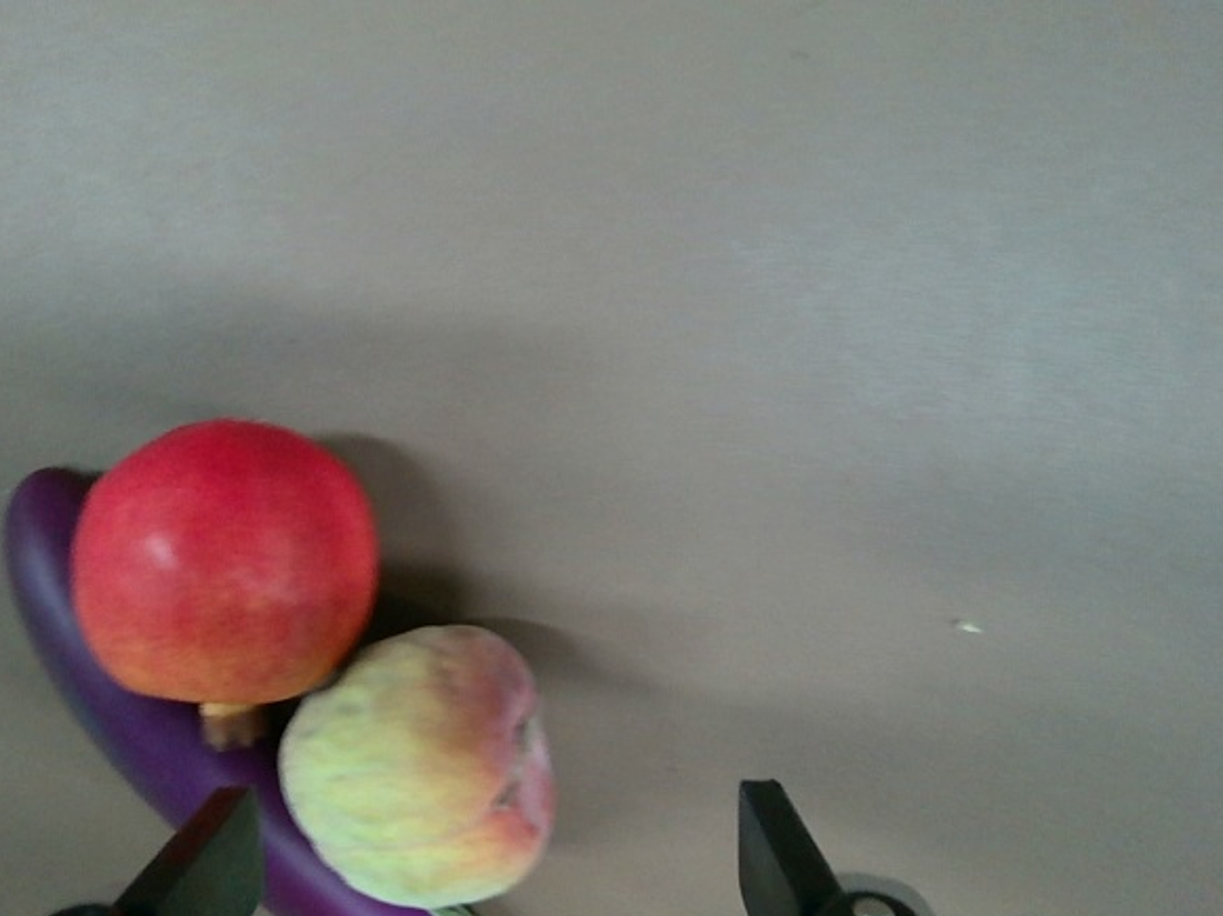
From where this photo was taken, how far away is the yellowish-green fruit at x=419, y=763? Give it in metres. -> 0.197 metres.
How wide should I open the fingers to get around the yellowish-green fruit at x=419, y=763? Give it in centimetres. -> 6.8 centimetres.
